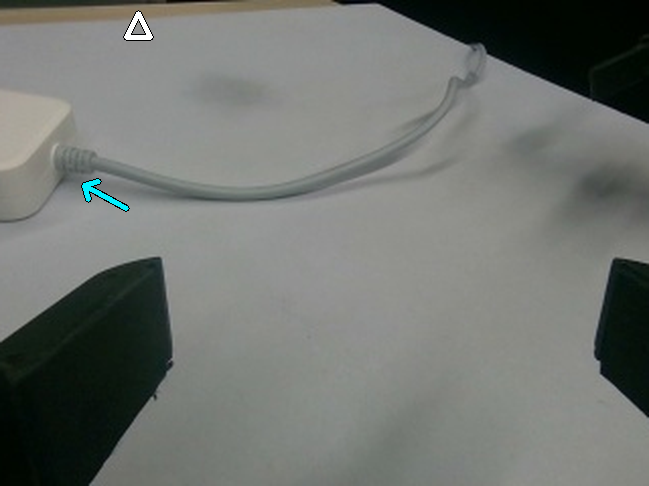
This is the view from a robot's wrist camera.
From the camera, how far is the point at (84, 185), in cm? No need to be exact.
23 centimeters

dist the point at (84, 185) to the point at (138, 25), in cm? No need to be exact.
24 centimeters

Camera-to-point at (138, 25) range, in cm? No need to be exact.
40 centimeters

